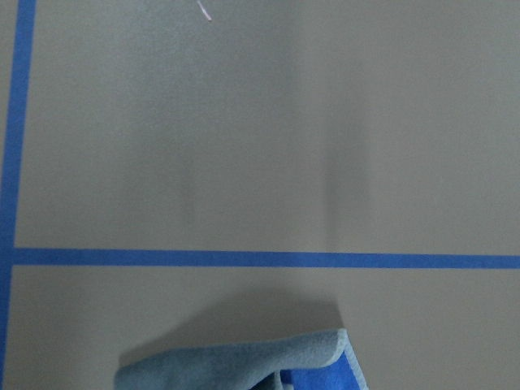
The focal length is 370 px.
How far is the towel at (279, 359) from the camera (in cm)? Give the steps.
True size: about 14.9 cm
Edges: (144, 359), (356, 359)
Size in pixels = 356 - 144 = 212 px
Depth = focal length * true size / size in pixels = 370 * 14.9 / 212 = 26.0 cm
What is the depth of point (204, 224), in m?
0.268
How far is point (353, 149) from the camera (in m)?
0.292
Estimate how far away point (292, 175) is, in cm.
28.2
